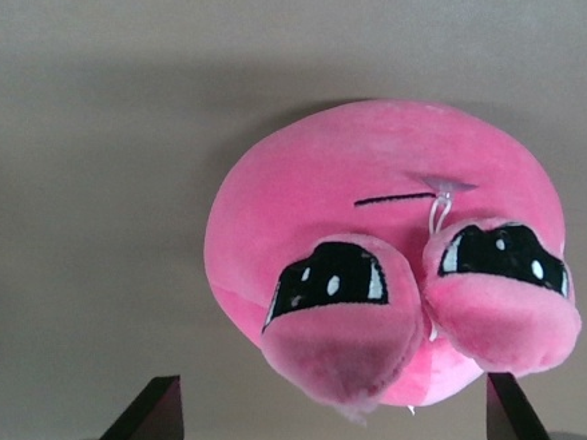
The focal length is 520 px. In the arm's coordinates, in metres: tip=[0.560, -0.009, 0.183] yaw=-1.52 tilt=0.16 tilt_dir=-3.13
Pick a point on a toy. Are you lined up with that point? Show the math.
Toy: pixel (385, 236)
Spot straight below the gripper: (335, 383)
Error right in the image ≈ 0.018 m
Error up in the image ≈ 0.029 m
Image right, in the arm's axes = (cos(yaw), sin(yaw)) = (cos(-1.52), sin(-1.52)) = (0.051, -0.999)
Image up, in the arm's axes = (-sin(yaw), cos(yaw)) = (0.999, 0.051)
Move = error right * image right + error up * image up = 0.018 * (0.051, -0.999) + 0.029 * (0.999, 0.051) = (0.030, -0.017) m
Goal = tip + move = (0.560, -0.009) + (0.030, -0.017) = (0.590, -0.026) m
Distance to move = sqrt(0.030^2 + (-0.017)^2) = 0.034 m
Lined up (within 0.02 m)? 0.034 >= 0.02, so no
